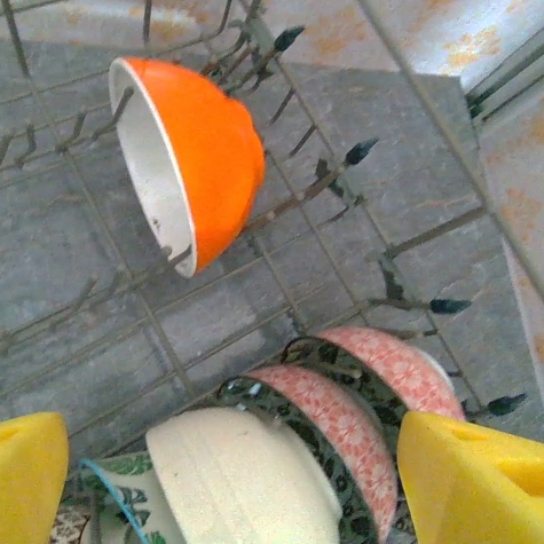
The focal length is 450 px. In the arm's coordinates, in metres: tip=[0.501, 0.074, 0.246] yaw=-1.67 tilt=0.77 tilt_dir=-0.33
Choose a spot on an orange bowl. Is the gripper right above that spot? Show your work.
Orange bowl: at (205, 155)
Spot straight below the gripper: (175, 416)
Offset right in the picture ≈ 0.005 m
Offset up in the picture ≈ 0.111 m
Picture right, in the arm's axes = (cos(yaw), sin(yaw)) = (cos(-1.67), sin(-1.67)) = (-0.099, -0.995)
Picture up, in the arm's axes = (-sin(yaw), cos(yaw)) = (0.995, -0.099)
Move = offset right × picture right + offset up × picture up = 0.005 × (-0.099, -0.995) + 0.111 × (0.995, -0.099) = (0.110, -0.016) m
New position = tip + move = (0.501, 0.074) + (0.110, -0.016) = (0.611, 0.058) m
Distance to move = √(0.110² + (-0.016)²) = 0.111 m
Lined up (within 0.02 m)? 0.111 ≥ 0.02, so no
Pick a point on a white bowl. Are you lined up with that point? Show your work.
White bowl: at (239, 475)
Spot straight below the gripper: (175, 416)
Offset right in the picture ≈ 0.024 m
Offset up in the picture ≈ -0.023 m
Picture right, in the arm's axes = (cos(yaw), sin(yaw)) = (cos(-1.67), sin(-1.67)) = (-0.099, -0.995)
Picture up, in the arm's axes = (-sin(yaw), cos(yaw)) = (0.995, -0.099)
Move = offset right × picture right + offset up × picture up = 0.024 × (-0.099, -0.995) + (-0.023) × (0.995, -0.099) = (-0.025, -0.022) m
New position = tip + move = (0.501, 0.074) + (-0.025, -0.022) = (0.476, 0.052) m
Distance to move = √((-0.025)² + (-0.022)²) = 0.033 m
Lined up (within 0.02 m)? 0.033 ≥ 0.02, so no
